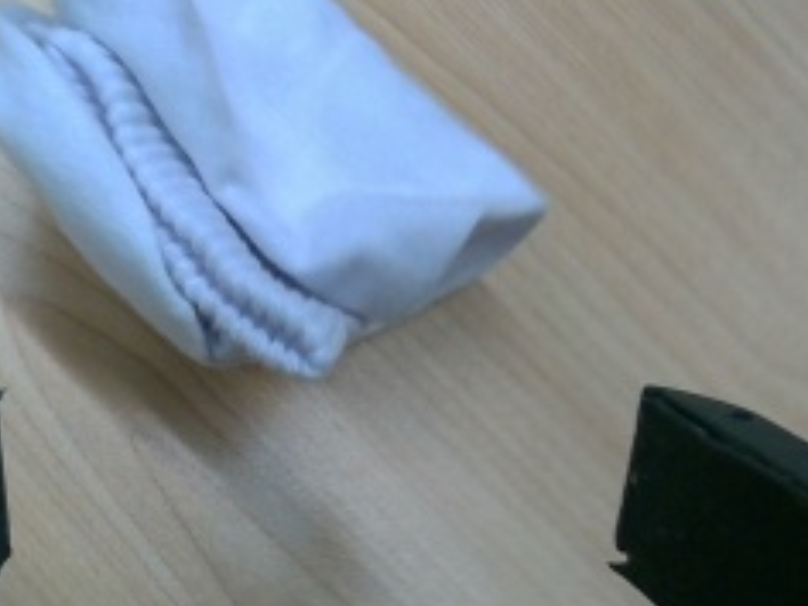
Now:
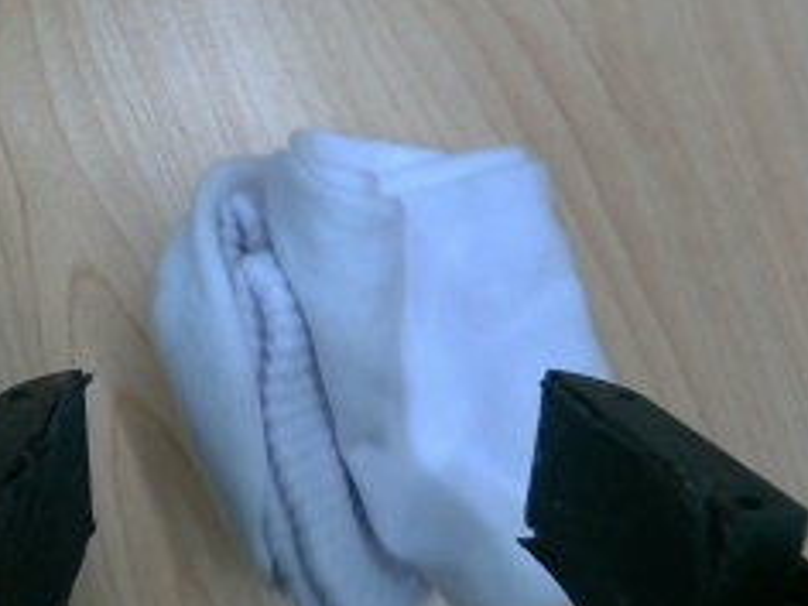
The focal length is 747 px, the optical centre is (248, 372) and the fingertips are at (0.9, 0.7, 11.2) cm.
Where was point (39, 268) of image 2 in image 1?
out of view
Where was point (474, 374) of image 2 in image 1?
[315, 126]
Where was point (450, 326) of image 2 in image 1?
[271, 82]
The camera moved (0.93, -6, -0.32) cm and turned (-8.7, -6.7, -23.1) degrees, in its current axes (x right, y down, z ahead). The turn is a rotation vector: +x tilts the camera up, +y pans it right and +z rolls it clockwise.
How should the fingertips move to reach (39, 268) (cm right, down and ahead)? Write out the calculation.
Match in image 1: out of view, so can't triangulate
Estimated depth ≈ 16.0 cm
Right of the camera = (x - centre x) × depth / focal length = (39 - 248) × 16.0 / 747 = -4.5 cm
Down from the camera = (y - centre y) × depth / focal length = (268 - 372) × 16.0 / 747 = -2.2 cm
From the fingertips = (right, down, depth) - fingertips = (-4.5, -2.2, 16.0) - (0.9, 0.7, 11.2) = (-5.4, -2.9, 4.8) cm
Would the fingertips close on that exact spot? no
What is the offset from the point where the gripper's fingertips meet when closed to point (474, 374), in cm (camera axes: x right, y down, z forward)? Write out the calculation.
Match in image 1: (315, 126)
Lens distortion: small
Without the rotation = (315, 126) rotated by (8.7, 6.7, 23.1) degrees = (533, 57)
Parallax in y = 57 - 374 = -317 px
Pixels from centre = 57 - 372 = -315 px
Depth = (focal length × move down - pixels from centre × move ahead) / parallax = (747 × (-6) - (-315) × (-0.32)) / (-317) = (-4482 - 100.8) / (-317) = -4582.8 / (-317) = 14.5 cm
Right of the camera = (x - centre x) × depth / focal length = (474 - 248) × 14.5 / 747 = 4.4 cm
Down from the camera = (y - centre y) × depth / focal length = (374 - 372) × 14.5 / 747 = 0.0 cm
From the fingertips = (right, down, depth) - fingertips = (4.4, 0.0, 14.5) - (0.9, 0.7, 11.2) = (3.5, -0.7, 3.3) cm
Would the fingertips close on that exact spot? no
